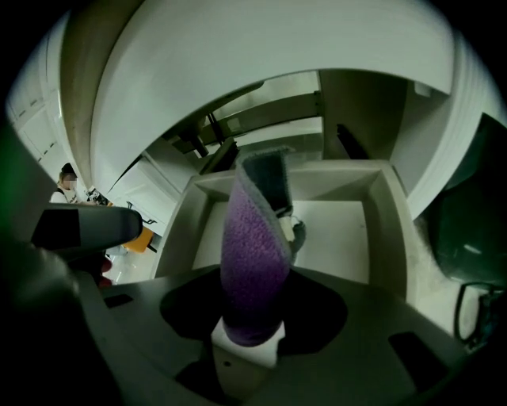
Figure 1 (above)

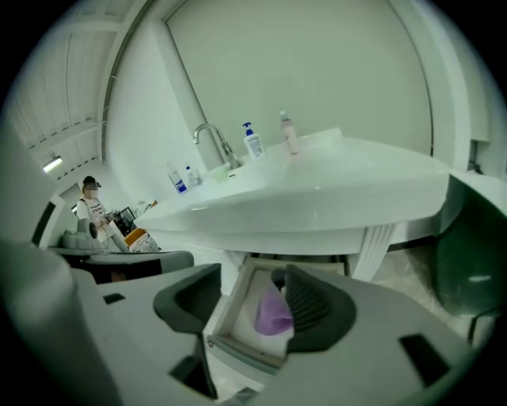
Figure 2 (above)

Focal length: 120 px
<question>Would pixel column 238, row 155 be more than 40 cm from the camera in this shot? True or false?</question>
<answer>true</answer>
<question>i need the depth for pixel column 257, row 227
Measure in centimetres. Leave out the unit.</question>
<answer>14.2</answer>
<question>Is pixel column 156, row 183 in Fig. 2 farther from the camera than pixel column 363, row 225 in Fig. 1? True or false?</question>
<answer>true</answer>
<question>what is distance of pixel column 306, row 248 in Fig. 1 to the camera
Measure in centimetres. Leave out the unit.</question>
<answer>12.1</answer>
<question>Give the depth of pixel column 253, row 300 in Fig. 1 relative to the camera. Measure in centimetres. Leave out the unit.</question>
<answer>6.7</answer>
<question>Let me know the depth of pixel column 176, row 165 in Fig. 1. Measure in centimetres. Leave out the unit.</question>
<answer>15.6</answer>
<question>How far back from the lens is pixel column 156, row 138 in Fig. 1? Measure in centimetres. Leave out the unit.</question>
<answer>8.1</answer>
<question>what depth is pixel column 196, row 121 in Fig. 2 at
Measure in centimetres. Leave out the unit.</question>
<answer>68.1</answer>
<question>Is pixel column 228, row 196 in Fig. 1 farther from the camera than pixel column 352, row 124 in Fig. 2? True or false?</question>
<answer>false</answer>
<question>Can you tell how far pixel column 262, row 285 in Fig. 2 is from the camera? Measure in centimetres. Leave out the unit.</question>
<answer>30.0</answer>
